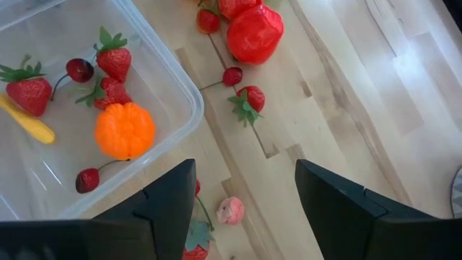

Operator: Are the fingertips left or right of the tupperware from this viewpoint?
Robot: right
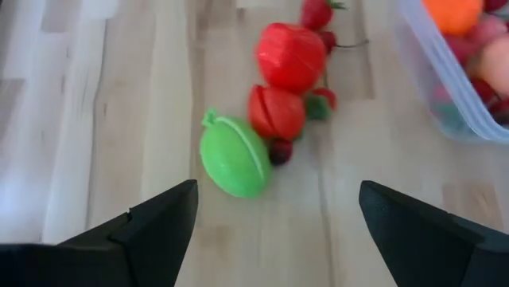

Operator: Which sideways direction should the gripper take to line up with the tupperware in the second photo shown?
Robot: right
